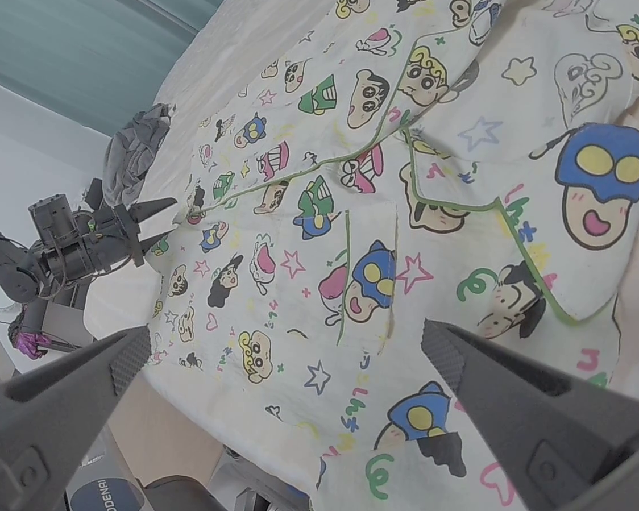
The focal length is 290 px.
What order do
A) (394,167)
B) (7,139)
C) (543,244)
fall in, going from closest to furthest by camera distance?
(543,244)
(394,167)
(7,139)

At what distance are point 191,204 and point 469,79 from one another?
1.334ft

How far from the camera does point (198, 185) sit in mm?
450

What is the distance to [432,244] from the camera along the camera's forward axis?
0.543 feet

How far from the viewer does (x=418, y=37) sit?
0.619 ft

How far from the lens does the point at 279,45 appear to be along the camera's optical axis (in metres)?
0.387

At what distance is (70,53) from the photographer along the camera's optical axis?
126.5cm

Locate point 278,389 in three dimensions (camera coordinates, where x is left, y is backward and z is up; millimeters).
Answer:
(30, -231, -107)

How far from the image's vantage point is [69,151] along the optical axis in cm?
194.3

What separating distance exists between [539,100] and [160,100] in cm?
157.3

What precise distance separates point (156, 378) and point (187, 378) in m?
0.112

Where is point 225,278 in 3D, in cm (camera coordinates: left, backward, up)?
(9.9, -30.6, -2.7)

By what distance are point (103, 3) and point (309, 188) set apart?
77.24 inches

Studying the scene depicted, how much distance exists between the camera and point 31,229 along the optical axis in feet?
5.990

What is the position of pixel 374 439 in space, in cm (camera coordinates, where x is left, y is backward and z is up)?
(-3.1, -15.2, -9.9)

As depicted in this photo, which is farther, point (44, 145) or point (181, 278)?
point (44, 145)

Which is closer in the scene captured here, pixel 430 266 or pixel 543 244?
pixel 543 244

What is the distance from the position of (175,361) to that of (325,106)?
0.364 meters

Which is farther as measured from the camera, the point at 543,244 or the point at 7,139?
the point at 7,139

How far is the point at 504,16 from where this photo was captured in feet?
0.479

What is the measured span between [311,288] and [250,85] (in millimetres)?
343

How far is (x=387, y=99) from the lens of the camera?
0.697 ft

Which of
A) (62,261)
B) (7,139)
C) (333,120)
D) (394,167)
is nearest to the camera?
(394,167)
